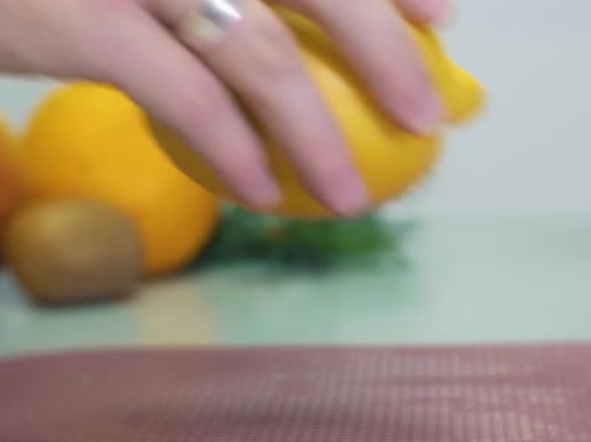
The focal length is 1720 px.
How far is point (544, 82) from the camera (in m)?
0.98
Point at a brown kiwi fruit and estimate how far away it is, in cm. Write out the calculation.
Pixel: (72, 251)
Edges: (2, 241), (141, 260)
Span in pixels = sqrt((141 - 2)^2 + (260 - 241)^2) = 140 px
Physical span: about 6.3 cm
Distance from the camera = focal length * physical span / span in pixels = 1720 * 6.3 / 140 = 77.4 cm
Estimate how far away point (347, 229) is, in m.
0.86
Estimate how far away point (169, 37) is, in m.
0.46
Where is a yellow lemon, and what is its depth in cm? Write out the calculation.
Pixel: (356, 124)
Edges: (183, 171), (482, 88)
Span in pixels = sqrt((482 - 183)^2 + (171 - 88)^2) = 310 px
Physical span: about 8.9 cm
Distance from the camera = focal length * physical span / span in pixels = 1720 * 8.9 / 310 = 49.4 cm
